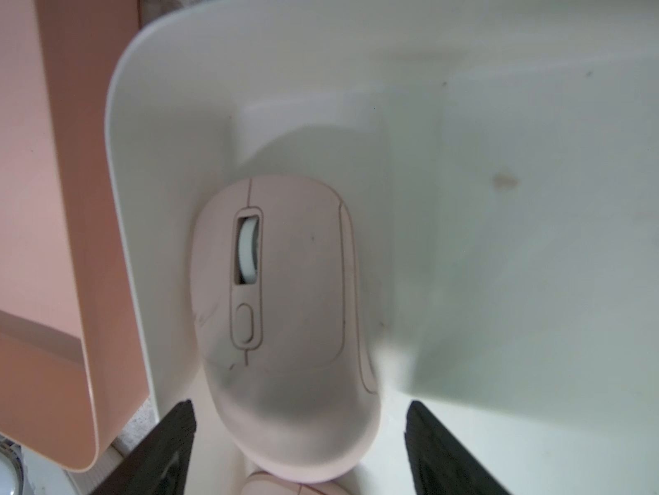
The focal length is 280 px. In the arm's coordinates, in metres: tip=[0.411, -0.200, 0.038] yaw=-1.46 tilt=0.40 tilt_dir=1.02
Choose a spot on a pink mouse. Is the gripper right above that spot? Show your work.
Pink mouse: pixel (283, 301)
Where the gripper would land: (298, 411)
Offset right in the picture: about -0.002 m
Offset up in the picture: about 0.039 m
Picture right, in the arm's axes = (cos(yaw), sin(yaw)) = (cos(-1.46), sin(-1.46)) = (0.111, -0.994)
Picture up, in the arm's axes = (-sin(yaw), cos(yaw)) = (0.994, 0.111)
Move = offset right * picture right + offset up * picture up = -0.002 * (0.111, -0.994) + 0.039 * (0.994, 0.111) = (0.039, 0.006) m
Target = tip + move = (0.411, -0.200) + (0.039, 0.006) = (0.450, -0.194) m
Length of the move = sqrt(0.039^2 + 0.006^2) = 0.039 m
Lined up (within 0.02 m)? 0.039 >= 0.02, so no
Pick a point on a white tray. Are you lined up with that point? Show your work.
White tray: pixel (508, 216)
Where the gripper would land: (298, 411)
Offset right in the picture: about 0.059 m
Offset up in the picture: about 0.062 m
Picture right, in the arm's axes = (cos(yaw), sin(yaw)) = (cos(-1.46), sin(-1.46)) = (0.111, -0.994)
Picture up, in the arm's axes = (-sin(yaw), cos(yaw)) = (0.994, 0.111)
Move = offset right * picture right + offset up * picture up = 0.059 * (0.111, -0.994) + 0.062 * (0.994, 0.111) = (0.068, -0.052) m
Target = tip + move = (0.411, -0.200) + (0.068, -0.052) = (0.479, -0.252) m
Length of the move = sqrt(0.068^2 + (-0.052)^2) = 0.086 m
Lined up (within 0.02 m)? 0.086 >= 0.02, so no
